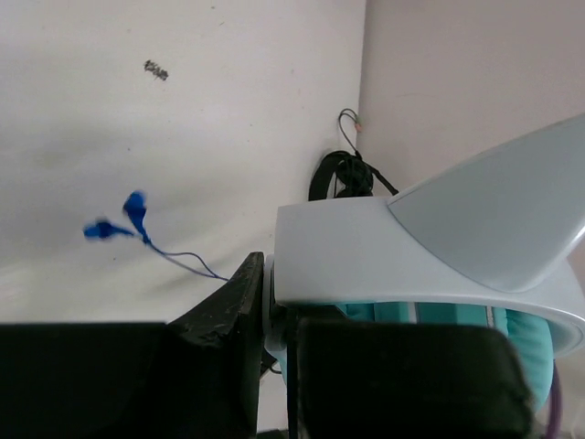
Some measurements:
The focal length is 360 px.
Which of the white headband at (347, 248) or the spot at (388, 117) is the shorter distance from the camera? Looks like the white headband at (347, 248).
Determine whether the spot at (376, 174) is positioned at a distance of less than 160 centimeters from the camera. Yes.
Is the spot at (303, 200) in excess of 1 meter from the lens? No.
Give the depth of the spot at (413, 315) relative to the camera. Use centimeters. The camera is 9.3 centimeters from the spot at (413, 315).
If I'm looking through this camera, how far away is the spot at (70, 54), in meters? 0.290 meters from the camera.
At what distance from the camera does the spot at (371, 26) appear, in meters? Maybe 0.777 meters.
